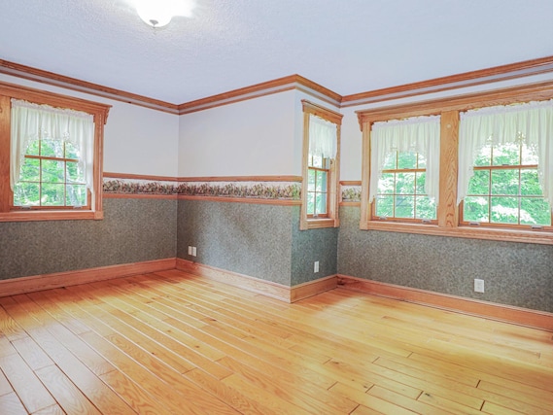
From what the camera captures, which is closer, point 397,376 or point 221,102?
point 397,376

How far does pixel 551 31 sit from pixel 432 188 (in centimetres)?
170

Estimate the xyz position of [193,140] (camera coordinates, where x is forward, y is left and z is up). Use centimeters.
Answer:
(511, 117, 95)

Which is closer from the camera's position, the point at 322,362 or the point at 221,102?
the point at 322,362

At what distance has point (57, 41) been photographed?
3.17 meters

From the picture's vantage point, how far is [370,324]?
327cm

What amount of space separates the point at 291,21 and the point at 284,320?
2.54 metres

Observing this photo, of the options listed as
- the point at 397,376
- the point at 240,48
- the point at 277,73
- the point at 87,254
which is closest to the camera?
the point at 397,376

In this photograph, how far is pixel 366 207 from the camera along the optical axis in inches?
172

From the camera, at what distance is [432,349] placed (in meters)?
2.74

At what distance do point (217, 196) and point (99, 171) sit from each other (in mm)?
1468

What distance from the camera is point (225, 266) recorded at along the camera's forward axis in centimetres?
462

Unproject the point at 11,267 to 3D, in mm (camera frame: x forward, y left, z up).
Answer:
(3908, 2836, -646)

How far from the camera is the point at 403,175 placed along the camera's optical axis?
4.16 meters

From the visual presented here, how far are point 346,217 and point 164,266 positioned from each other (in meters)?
2.73

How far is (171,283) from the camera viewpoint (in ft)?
15.0

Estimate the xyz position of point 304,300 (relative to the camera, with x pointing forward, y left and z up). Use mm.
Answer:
(3964, -317, -1041)

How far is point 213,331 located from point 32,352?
1.27 meters

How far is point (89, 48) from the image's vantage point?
3.29 metres

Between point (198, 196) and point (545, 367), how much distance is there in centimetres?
415

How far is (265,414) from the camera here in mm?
1912

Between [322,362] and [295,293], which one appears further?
[295,293]

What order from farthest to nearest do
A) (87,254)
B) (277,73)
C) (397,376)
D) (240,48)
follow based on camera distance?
(87,254)
(277,73)
(240,48)
(397,376)
